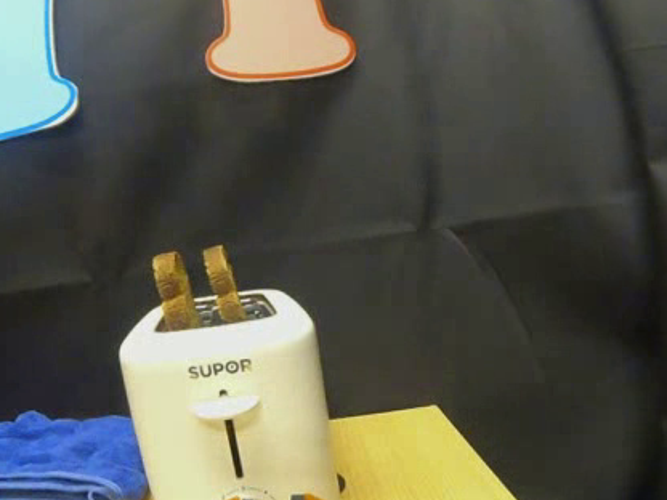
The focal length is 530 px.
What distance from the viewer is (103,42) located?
0.46 meters

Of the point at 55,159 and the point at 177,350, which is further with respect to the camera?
the point at 55,159

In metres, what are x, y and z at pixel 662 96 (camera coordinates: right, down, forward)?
(0.304, -0.160, 0.376)

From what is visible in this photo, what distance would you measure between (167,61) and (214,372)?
1.255ft

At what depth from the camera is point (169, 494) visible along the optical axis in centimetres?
27.3

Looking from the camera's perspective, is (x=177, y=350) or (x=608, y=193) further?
(x=608, y=193)

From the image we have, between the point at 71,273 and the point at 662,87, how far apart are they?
608mm

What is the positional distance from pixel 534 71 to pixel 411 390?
16.02 inches

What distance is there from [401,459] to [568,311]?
23.3 cm

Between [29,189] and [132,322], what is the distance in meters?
0.19

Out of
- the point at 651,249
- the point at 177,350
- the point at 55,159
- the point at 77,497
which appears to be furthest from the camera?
the point at 55,159

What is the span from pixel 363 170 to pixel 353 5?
0.22 metres

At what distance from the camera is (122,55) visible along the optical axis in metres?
0.47

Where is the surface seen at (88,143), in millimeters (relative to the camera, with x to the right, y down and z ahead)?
(-242, -126, 462)

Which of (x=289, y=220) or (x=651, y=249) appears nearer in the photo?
(x=651, y=249)

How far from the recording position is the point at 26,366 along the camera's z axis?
46.1 cm

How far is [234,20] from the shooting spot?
1.617 ft

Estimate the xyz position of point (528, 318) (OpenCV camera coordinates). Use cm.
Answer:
(20.1, 7.6, 49.3)

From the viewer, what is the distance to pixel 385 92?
0.53 meters

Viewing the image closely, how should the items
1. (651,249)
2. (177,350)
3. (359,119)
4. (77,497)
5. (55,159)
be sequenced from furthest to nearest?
1. (359,119)
2. (55,159)
3. (651,249)
4. (77,497)
5. (177,350)

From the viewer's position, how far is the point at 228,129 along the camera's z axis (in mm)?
498

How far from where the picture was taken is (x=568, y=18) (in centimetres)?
44.6

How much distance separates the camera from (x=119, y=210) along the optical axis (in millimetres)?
476
